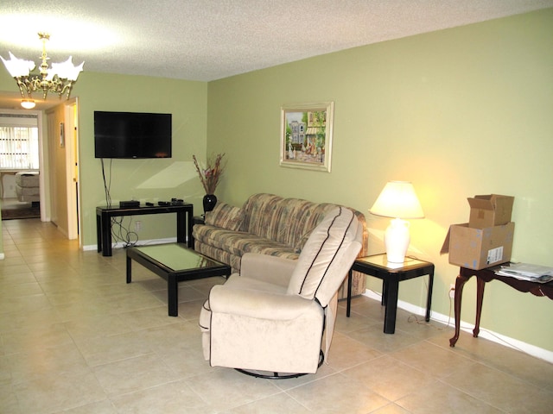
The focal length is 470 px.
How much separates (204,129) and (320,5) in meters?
4.22

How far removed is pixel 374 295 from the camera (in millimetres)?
4617

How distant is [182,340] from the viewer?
355cm

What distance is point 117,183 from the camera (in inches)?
259

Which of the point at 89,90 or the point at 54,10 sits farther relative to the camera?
the point at 89,90

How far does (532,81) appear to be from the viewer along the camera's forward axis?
10.7ft

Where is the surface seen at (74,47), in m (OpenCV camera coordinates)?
(-1.98, -1.57, 4.64)

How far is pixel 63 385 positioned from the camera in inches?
112

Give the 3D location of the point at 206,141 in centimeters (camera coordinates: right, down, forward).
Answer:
(-106, -100, 718)

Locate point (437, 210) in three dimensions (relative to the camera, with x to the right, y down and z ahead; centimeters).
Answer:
(135, 3, 396)

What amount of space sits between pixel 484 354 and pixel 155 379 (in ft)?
7.50

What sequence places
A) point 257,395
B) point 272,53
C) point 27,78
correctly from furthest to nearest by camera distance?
point 272,53 → point 27,78 → point 257,395

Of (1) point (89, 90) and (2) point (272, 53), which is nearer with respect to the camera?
(2) point (272, 53)

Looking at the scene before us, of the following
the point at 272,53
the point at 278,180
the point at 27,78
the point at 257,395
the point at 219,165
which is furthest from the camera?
the point at 219,165

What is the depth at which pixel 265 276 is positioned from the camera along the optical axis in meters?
3.55

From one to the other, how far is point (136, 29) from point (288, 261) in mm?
2301

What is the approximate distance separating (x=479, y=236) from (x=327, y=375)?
1.39 m

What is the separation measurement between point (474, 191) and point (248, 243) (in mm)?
2282

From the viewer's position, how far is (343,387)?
2896 millimetres

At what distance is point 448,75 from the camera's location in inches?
149

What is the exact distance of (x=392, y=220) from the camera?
4051 mm

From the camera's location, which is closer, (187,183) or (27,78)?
(27,78)

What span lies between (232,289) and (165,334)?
41.8 inches
